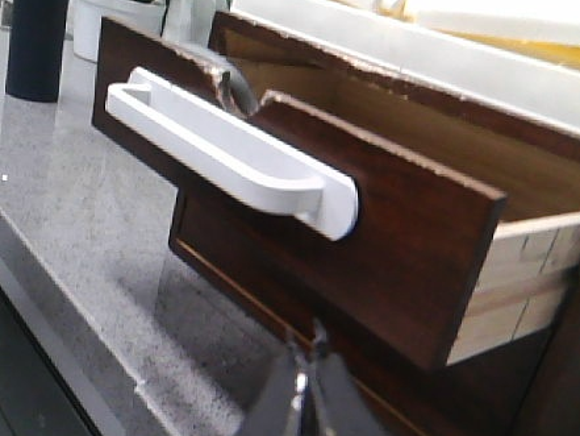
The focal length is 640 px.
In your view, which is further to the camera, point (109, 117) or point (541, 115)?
point (109, 117)

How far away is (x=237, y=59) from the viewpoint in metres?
0.50

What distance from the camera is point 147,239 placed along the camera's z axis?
1.943 feet

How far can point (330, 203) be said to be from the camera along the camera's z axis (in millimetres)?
280

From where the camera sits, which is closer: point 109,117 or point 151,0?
point 109,117

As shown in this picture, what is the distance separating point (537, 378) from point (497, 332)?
0.07 m

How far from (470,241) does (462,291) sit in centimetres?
1.9

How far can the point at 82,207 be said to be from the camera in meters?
0.62

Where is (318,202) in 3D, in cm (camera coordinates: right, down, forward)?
(1.3, -0.7, 28.3)

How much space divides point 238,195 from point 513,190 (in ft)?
0.65

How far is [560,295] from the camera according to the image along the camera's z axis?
0.30 meters

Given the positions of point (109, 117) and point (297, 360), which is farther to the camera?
point (109, 117)

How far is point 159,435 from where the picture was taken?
0.37 m

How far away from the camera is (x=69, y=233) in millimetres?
563

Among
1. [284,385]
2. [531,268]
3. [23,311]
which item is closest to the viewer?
[284,385]

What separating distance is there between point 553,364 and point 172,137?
8.65 inches

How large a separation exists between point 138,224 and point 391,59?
0.32 m

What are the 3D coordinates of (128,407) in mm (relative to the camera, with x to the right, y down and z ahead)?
(-99, 116, 400)

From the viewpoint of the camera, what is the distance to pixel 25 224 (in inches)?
22.01

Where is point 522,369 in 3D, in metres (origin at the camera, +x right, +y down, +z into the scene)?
(0.120, 0.078, 0.330)

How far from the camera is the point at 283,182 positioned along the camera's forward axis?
27.7 centimetres

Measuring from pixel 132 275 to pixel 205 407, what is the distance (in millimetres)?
168

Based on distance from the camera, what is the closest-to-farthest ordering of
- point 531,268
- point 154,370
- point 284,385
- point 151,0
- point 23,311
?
point 284,385 → point 531,268 → point 154,370 → point 23,311 → point 151,0
